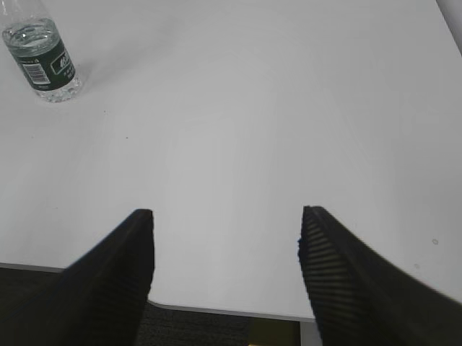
**What lateral correction lines the TCP up with the bottle at (31, 36), in cm?**
left: 20.6 centimetres

**how far till the fingertips are even with the bottle at (31, 36)
In cm, please.**
approximately 31.0 centimetres

